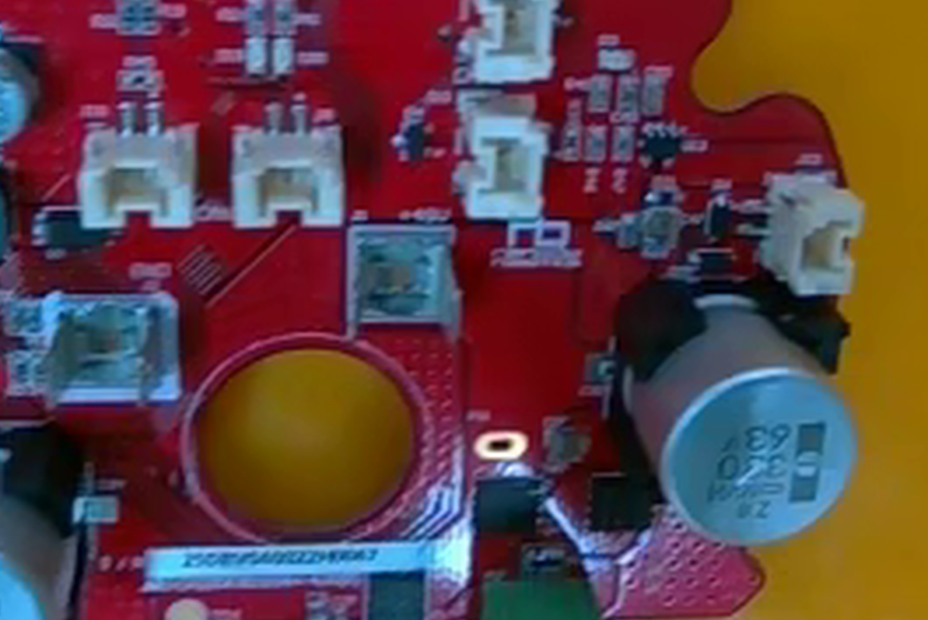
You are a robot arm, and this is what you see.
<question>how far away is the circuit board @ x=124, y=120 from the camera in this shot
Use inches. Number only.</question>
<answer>4.2</answer>
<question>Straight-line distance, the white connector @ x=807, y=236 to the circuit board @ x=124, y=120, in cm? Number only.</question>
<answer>5.4</answer>
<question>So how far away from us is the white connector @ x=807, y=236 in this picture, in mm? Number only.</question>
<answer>110</answer>
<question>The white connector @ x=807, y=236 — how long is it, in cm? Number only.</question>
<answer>1.0</answer>
